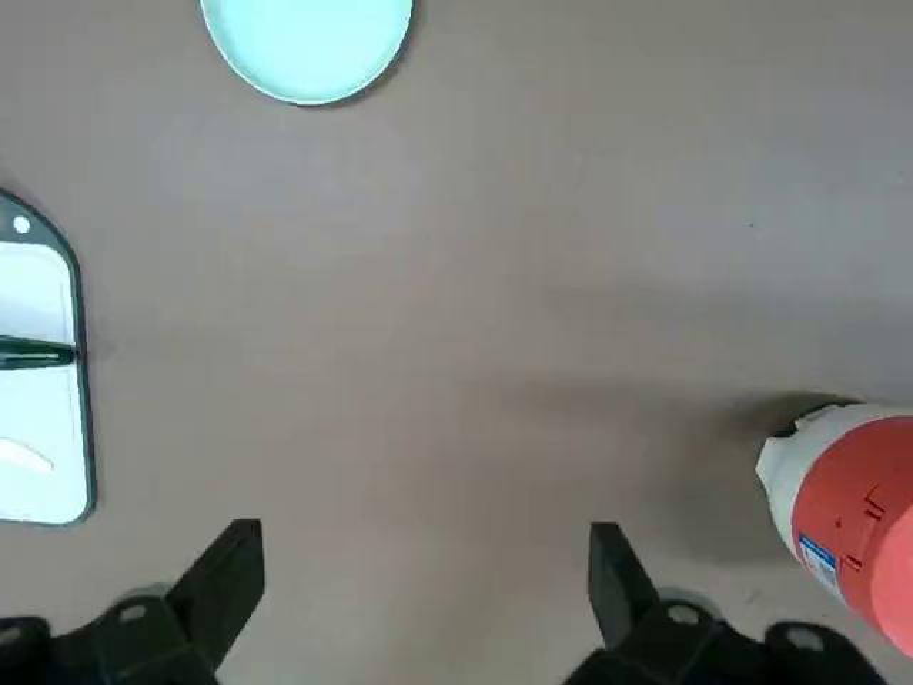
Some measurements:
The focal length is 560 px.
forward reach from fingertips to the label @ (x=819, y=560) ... 27.6 centimeters
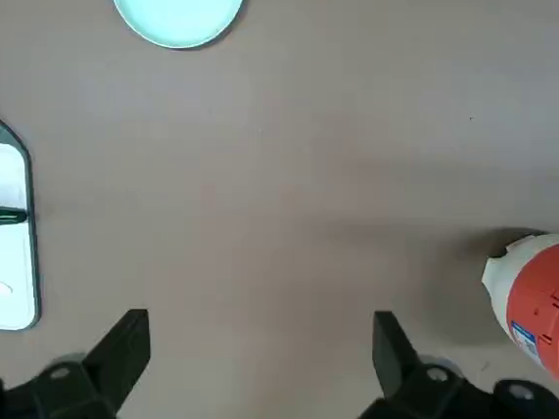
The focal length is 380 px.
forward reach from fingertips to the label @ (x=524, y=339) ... 29.2 centimeters
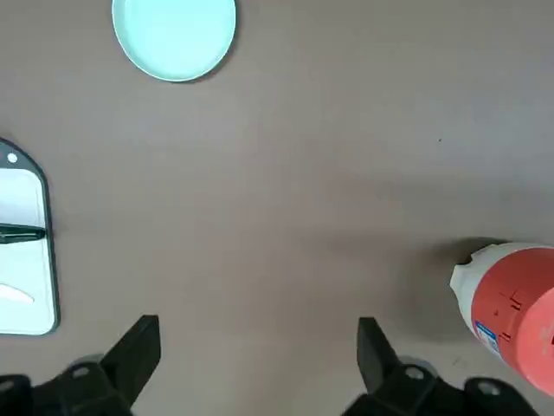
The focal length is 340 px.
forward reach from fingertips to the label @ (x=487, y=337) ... 29.1 centimeters
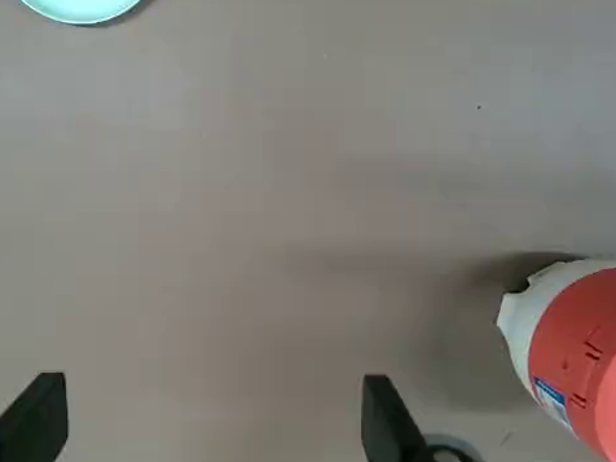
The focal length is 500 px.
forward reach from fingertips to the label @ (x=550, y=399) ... 29.1 centimeters
